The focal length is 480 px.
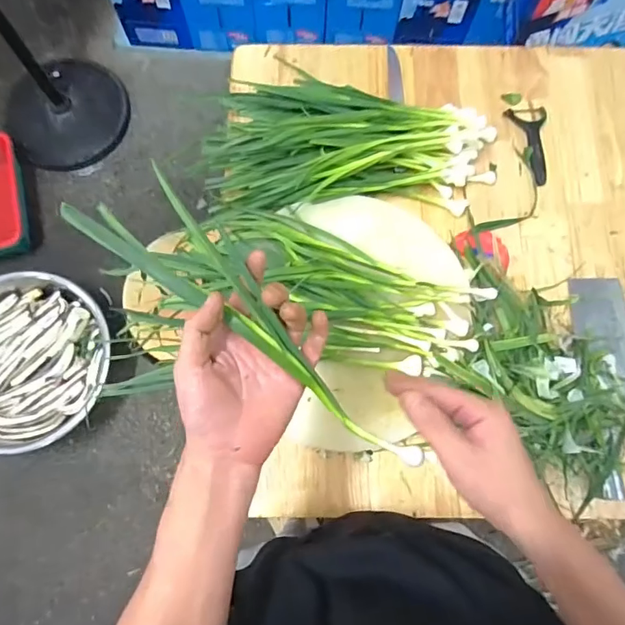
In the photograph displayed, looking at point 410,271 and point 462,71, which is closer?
point 410,271

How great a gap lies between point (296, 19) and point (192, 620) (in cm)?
161.9

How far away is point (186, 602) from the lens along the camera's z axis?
0.34 meters

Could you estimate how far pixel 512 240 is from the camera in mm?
761

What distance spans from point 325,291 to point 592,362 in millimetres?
398

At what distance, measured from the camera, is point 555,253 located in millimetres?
753

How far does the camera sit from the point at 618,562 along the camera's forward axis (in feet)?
4.41

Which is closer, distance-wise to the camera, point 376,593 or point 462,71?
point 376,593

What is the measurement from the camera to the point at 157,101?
160.0cm

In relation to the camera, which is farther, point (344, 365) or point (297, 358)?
point (344, 365)

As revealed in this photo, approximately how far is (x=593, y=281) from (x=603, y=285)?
15 mm

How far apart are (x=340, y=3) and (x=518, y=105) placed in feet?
2.98

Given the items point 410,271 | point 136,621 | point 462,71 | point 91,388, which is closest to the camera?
point 136,621

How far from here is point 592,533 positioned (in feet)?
4.37

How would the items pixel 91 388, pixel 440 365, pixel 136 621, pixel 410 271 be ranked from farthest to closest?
pixel 91 388 > pixel 410 271 > pixel 440 365 > pixel 136 621

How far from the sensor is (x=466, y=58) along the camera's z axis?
2.737 ft

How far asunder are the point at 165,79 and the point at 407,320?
61.63 inches

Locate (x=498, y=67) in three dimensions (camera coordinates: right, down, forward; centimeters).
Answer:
(32.4, -42.6, 83.7)

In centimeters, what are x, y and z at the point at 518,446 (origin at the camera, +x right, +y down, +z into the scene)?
(15.4, 10.0, 35.8)

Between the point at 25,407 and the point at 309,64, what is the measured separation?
1149 mm

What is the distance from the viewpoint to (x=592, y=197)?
0.78m

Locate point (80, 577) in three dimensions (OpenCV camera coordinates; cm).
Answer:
(-64.8, 73.9, 134.0)

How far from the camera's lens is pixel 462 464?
355 mm
